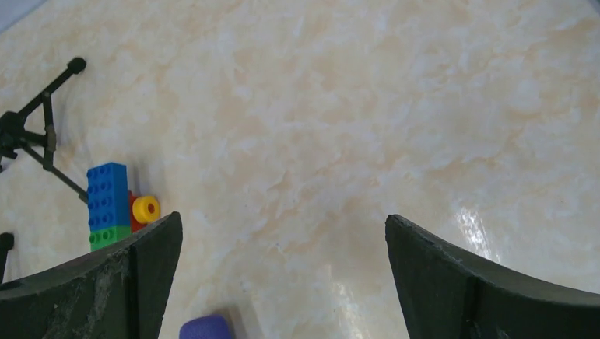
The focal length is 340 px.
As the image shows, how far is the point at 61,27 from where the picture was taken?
1.511 ft

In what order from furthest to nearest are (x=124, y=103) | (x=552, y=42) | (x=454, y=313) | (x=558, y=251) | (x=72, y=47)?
(x=72, y=47) → (x=124, y=103) → (x=552, y=42) → (x=558, y=251) → (x=454, y=313)

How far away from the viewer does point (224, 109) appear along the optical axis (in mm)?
355

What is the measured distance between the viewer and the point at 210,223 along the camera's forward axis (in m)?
0.334

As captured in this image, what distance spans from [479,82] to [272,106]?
0.187 m

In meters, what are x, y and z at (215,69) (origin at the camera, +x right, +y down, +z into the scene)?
(-0.093, -0.110, 0.369)

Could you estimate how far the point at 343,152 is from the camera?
12.14 inches

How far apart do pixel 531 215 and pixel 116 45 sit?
482 mm

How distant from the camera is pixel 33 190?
16.42 inches

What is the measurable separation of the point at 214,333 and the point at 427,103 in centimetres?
26.6

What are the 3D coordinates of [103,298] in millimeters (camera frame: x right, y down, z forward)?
(-50, 33, 83)

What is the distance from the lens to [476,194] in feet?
0.886

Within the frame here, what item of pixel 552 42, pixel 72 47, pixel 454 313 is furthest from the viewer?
pixel 72 47

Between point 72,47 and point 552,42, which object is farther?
point 72,47

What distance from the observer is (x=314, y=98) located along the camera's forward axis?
0.327 m

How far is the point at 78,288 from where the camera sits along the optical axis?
73 mm

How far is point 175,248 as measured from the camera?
0.136 metres

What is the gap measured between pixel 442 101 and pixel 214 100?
22.6 cm

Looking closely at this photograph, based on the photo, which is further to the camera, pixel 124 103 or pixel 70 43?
pixel 70 43

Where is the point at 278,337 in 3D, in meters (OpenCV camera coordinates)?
(-0.019, 0.148, 0.294)

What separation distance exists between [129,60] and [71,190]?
175 millimetres

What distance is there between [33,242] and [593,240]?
1.845ft

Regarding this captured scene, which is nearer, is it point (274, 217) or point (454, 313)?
point (454, 313)
